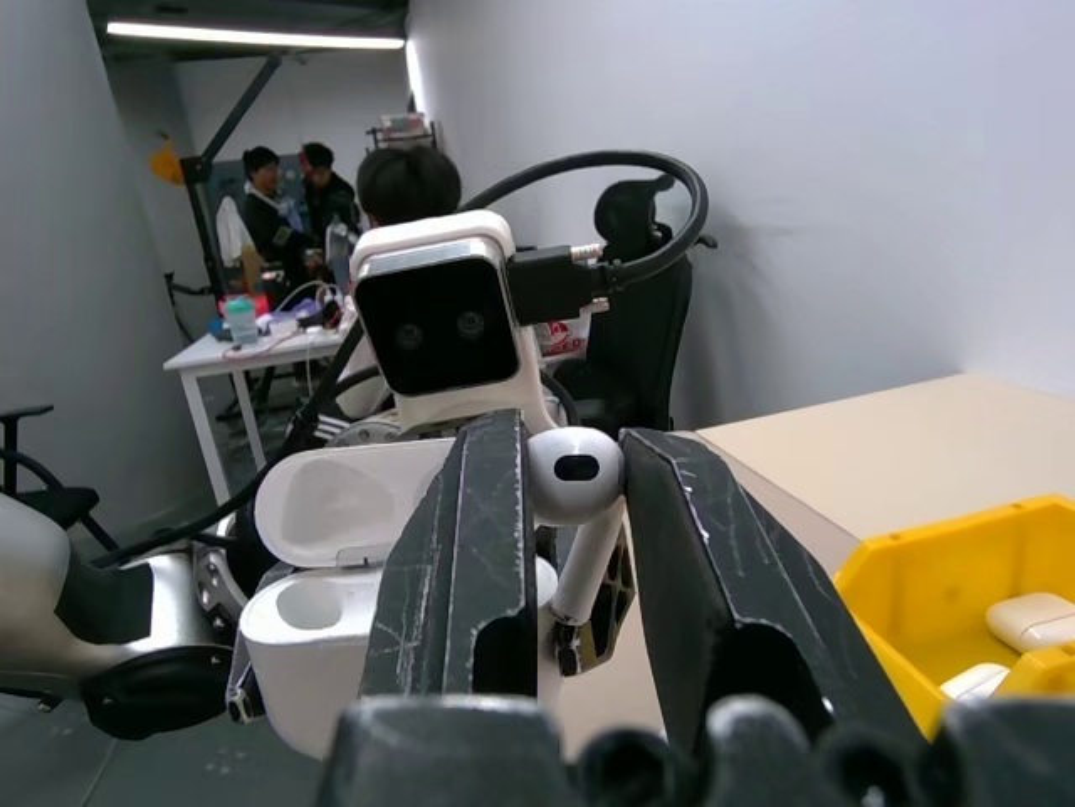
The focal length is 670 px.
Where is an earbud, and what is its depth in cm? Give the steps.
Pixel: (576, 463)
Endpoints: (573, 427), (580, 524)
Size in the image = sqrt((580 - 573)^2 + (524 - 427)^2) = 97 px
Physical size ≈ 1.5 cm
Distance from the camera = focal length * physical size / size in the image = 670 * 1.5 / 97 = 10.4 cm
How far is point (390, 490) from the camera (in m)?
0.177
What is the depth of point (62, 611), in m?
0.251
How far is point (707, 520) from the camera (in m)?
0.070
